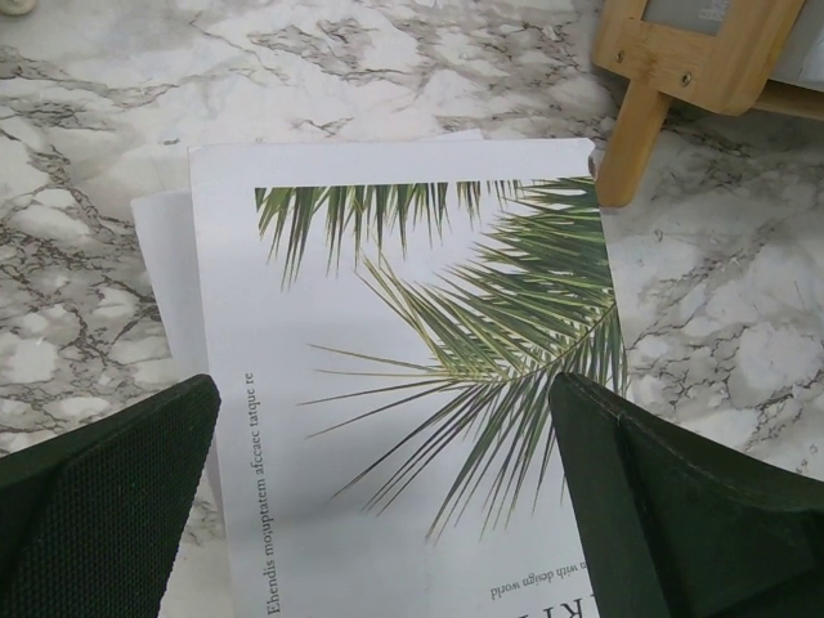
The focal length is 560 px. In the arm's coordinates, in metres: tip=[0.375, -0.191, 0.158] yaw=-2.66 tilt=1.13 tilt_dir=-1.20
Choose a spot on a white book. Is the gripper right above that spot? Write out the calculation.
White book: at (456, 305)
Spot straight below the gripper: (351, 404)
Offset right in the image ~ 0.042 m
Offset up in the image ~ 0.041 m
Image right, in the arm's axes = (cos(yaw), sin(yaw)) = (cos(-2.66), sin(-2.66)) = (-0.886, -0.463)
Image up, in the arm's axes = (-sin(yaw), cos(yaw)) = (0.463, -0.886)
Move = offset right * image right + offset up * image up = 0.042 * (-0.886, -0.463) + 0.041 * (0.463, -0.886) = (-0.018, -0.056) m
Goal = tip + move = (0.375, -0.191) + (-0.018, -0.056) = (0.357, -0.247) m
Length of the move = sqrt((-0.018)**2 + (-0.056)**2) = 0.059 m
Lined up (within 0.02 m)? 0.059 >= 0.02, so no
